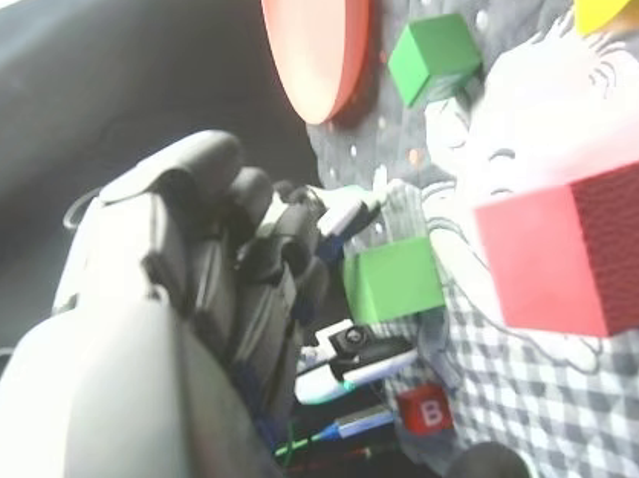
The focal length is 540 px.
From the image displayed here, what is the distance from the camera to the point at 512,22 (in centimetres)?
18.2

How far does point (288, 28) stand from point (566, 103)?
9.77 inches

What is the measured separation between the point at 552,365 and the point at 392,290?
9.5cm

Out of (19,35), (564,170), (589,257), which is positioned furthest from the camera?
(19,35)

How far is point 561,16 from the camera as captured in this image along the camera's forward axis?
16.3 cm

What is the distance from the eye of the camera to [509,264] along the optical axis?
0.485 feet

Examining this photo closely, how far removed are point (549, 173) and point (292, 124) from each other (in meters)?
0.310

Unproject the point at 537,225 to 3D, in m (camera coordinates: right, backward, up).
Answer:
(0.053, -0.133, 0.003)

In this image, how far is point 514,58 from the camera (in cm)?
18.4

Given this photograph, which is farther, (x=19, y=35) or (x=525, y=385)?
(x=19, y=35)

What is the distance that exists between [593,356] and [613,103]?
0.080m

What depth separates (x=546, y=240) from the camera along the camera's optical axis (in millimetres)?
131

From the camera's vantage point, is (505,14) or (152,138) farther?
(152,138)

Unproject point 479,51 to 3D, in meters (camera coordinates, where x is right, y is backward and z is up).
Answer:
(0.057, -0.201, 0.067)

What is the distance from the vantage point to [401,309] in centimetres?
27.6

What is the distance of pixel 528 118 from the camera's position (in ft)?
0.604

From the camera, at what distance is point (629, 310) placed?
12.0cm

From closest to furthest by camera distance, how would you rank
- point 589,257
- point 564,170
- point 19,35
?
point 589,257 → point 564,170 → point 19,35

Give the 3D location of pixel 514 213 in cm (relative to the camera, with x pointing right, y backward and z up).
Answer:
(5.0, -14.1, 0.7)

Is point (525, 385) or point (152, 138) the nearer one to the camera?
point (525, 385)

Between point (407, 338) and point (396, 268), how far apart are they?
0.074 meters

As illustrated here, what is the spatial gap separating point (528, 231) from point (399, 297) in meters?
0.144

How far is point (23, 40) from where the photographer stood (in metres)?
0.424
